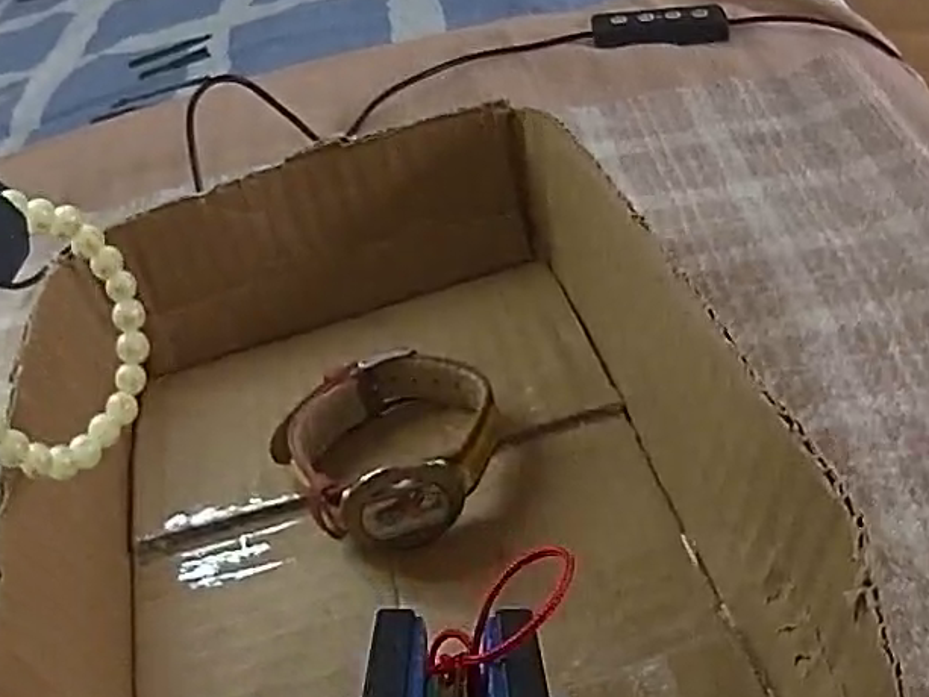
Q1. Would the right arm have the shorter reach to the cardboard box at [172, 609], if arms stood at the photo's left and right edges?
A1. no

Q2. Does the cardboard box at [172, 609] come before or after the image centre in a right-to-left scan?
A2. after

